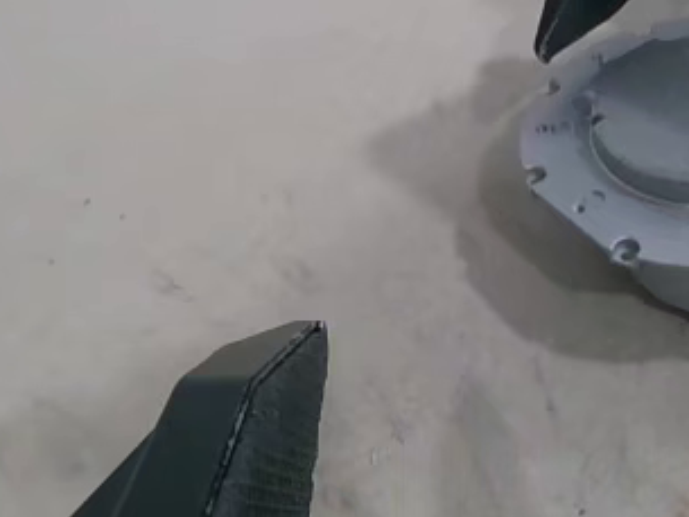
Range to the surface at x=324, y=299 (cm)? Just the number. 23.4
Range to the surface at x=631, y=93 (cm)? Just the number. 22.1
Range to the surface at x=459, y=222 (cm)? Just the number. 23.9
